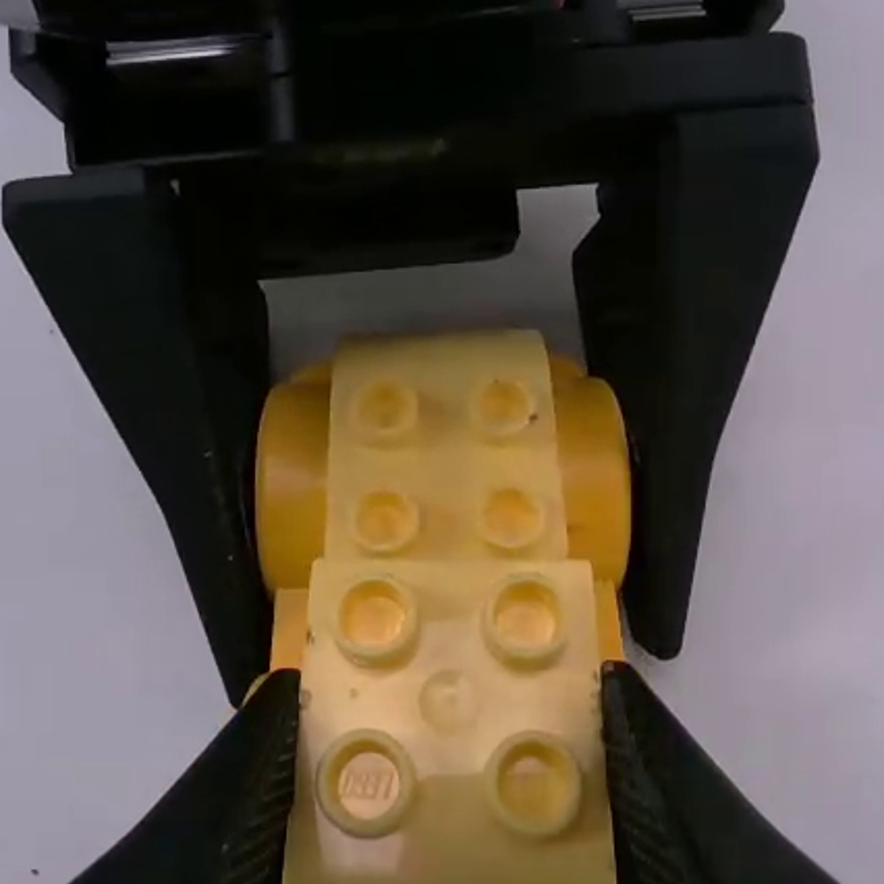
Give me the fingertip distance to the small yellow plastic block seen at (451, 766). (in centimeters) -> 1.3
